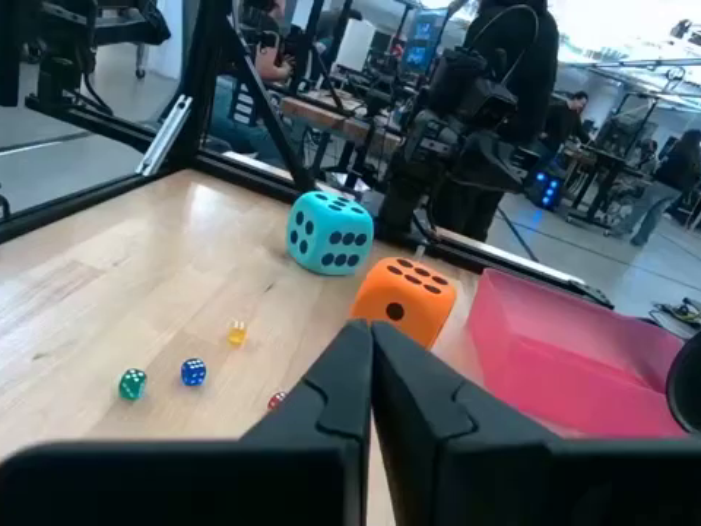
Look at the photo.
If a horizontal line swept up the image from its bottom edge, which would it touch first, the green die at (132,386) or the orange die at (405,298)?
the green die
If you ran np.fliplr on the photo, which side would the green die at (132,386) appear on, left or right?
right
To crop this photo so the green die at (132,386) stays in but the orange die at (405,298) is cut off, which side should I trim from, right or left?
right
